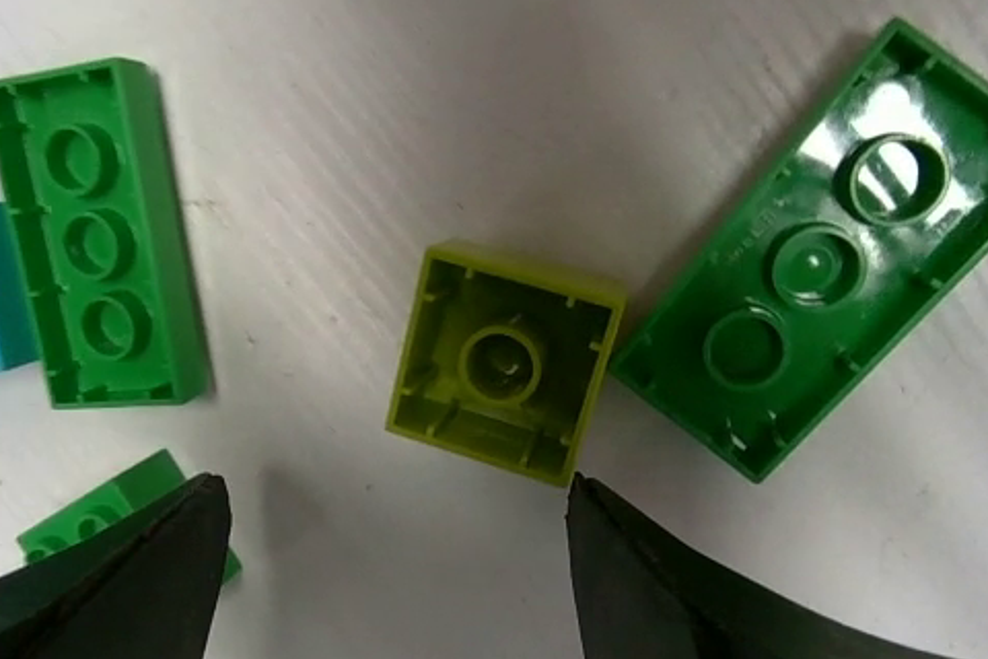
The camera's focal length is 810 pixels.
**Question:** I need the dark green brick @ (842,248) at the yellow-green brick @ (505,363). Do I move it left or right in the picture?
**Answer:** left

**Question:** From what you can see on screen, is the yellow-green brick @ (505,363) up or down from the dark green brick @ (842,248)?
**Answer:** down

